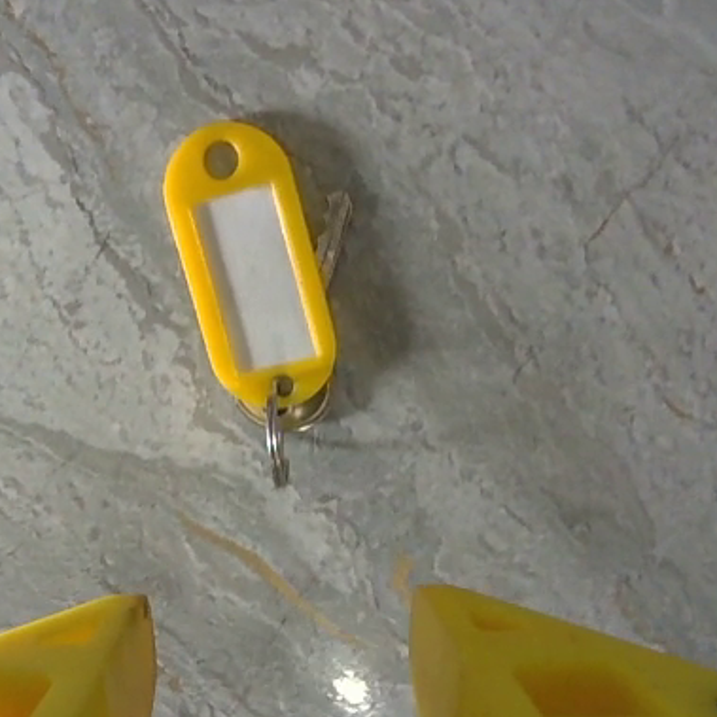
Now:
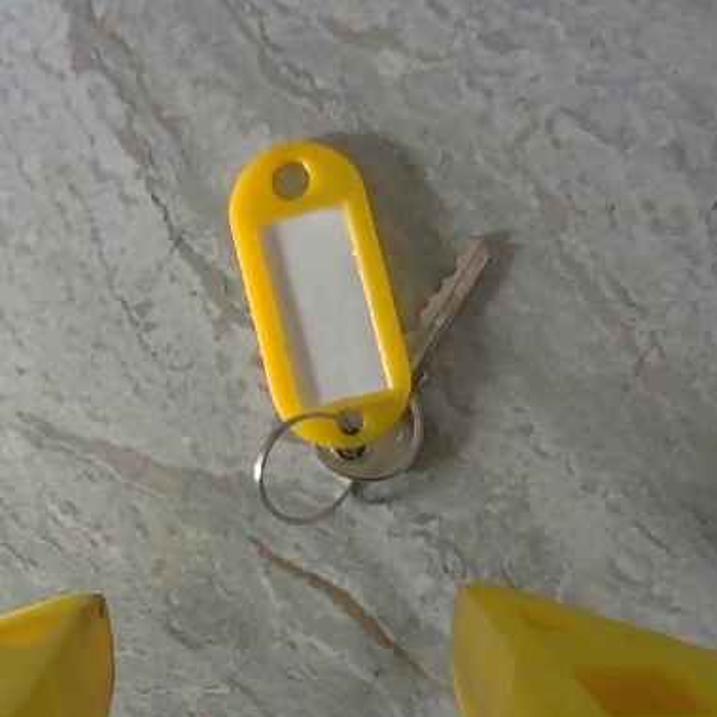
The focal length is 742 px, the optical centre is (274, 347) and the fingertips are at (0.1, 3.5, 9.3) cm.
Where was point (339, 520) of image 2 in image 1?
[252, 497]
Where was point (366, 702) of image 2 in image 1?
[273, 643]
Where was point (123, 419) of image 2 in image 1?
[58, 406]
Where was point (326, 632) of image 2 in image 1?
[240, 588]
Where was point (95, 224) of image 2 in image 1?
[24, 226]
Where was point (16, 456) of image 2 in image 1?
out of view
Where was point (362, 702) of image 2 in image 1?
[270, 643]
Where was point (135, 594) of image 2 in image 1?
[74, 556]
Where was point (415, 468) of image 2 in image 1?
[319, 456]
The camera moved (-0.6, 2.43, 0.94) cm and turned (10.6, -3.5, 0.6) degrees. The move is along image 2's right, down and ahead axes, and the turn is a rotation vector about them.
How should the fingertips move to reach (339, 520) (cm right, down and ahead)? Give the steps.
Match in image 1: (252, 497)
Lens distortion: small
With the camera's turn undone = (252, 497) rotated by (-10.6, 3.5, -0.6) degrees = (300, 647)
Shift in y = 647 - 520 = 127 px
Pixels from centre = 647 - 347 = 300 px
Depth = (focal length · move down - pixels from centre · move ahead) / shift = (742 · 2.43 - 300 · 0.94) / 127 = (1803.06 - 282) / 127 = 1521.06 / 127 = 12.0 cm
Right of the camera = (x - centre x) · depth / focal length = (339 - 274) · 12.0 / 742 = 1.1 cm
Down from the camera = (y - centre y) · depth / focal length = (520 - 347) · 12.0 / 742 = 2.8 cm
From the fingertips = (right, down, depth) - fingertips = (1.1, 2.8, 12.0) - (0.1, 3.5, 9.3) = (1.0, -0.7, 2.7) cm
If I closed now, would that point be between the fingertips? no
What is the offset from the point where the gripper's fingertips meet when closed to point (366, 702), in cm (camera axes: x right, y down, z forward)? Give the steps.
Match in image 1: (273, 643)
Lens distortion: small
With the camera's turn undone = (273, 643) rotated by (-10.6, 3.5, -0.6) degrees = (325, 818)
Shift in y = 818 - 702 = 116 px
Pixels from centre = 818 - 347 = 471 px
Depth = (focal length · move down - pixels from centre · move ahead) / shift = (742 · 2.43 - 471 · 0.94) / 116 = (1803.06 - 442.74) / 116 = 1360.32 / 116 = 11.7 cm
Right of the camera = (x - centre x) · depth / focal length = (366 - 274) · 11.7 / 742 = 1.5 cm
Down from the camera = (y - centre y) · depth / focal length = (702 - 347) · 11.7 / 742 = 5.6 cm
From the fingertips = (right, down, depth) - fingertips = (1.5, 5.6, 11.7) - (0.1, 3.5, 9.3) = (1.4, 2.1, 2.4) cm
If I closed now, would that point be between the fingertips? no
